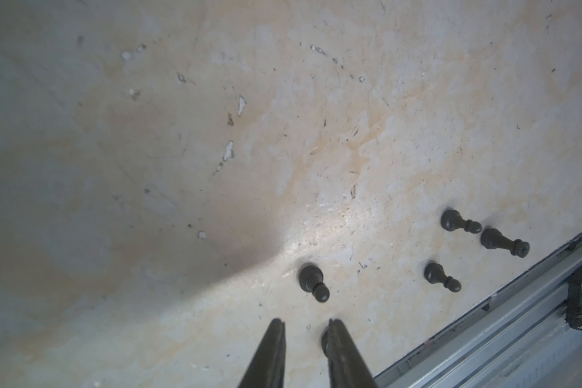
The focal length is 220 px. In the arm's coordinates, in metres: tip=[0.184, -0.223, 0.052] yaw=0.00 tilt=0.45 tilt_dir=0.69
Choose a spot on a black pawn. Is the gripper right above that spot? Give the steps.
Black pawn: at (435, 275)
Going straight down, the gripper lands at: (274, 276)
Offset right in the picture ≈ 0.122 m
Offset up in the picture ≈ -0.019 m
Picture right, in the arm's axes = (cos(yaw), sin(yaw)) = (cos(0.00), sin(0.00)) = (1.000, 0.000)
Picture up, in the arm's axes = (-sin(yaw), cos(yaw)) = (0.000, 1.000)
Move = offset right · picture right + offset up · picture up = 0.122 · (1.000, 0.000) + (-0.019) · (0.000, 1.000) = (0.122, -0.019) m
Goal = tip + move = (0.184, -0.223) + (0.122, -0.019) = (0.306, -0.242) m
Distance to move = √(0.122² + (-0.019)²) = 0.123 m
Lined up (within 0.02 m)? 0.123 ≥ 0.02, so no
